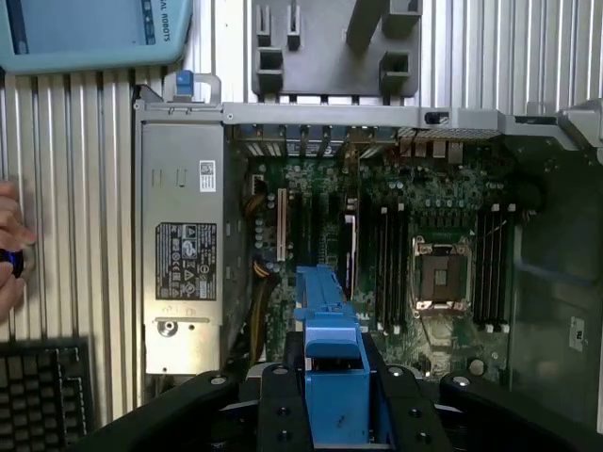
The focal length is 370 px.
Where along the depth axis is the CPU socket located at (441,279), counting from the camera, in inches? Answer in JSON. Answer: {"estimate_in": 18.1}
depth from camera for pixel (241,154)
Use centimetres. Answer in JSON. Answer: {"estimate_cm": 38.1}
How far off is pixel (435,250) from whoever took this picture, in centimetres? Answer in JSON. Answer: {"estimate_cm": 45.6}
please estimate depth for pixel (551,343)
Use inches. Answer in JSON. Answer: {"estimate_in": 15.3}
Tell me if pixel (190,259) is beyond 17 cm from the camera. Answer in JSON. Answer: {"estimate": true}
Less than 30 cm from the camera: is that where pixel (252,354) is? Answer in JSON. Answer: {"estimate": false}
